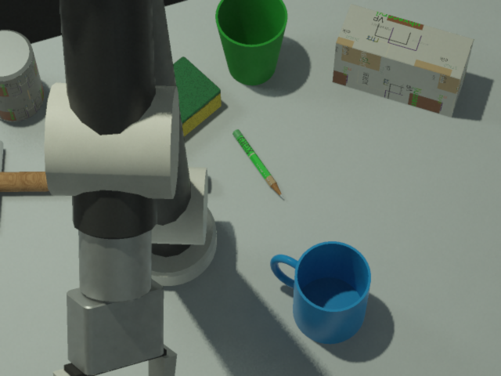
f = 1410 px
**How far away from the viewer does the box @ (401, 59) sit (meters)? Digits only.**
1.75

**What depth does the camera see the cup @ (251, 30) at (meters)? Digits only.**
1.85

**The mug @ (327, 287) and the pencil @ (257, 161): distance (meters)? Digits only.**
0.19

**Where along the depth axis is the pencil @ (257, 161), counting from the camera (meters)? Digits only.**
1.78

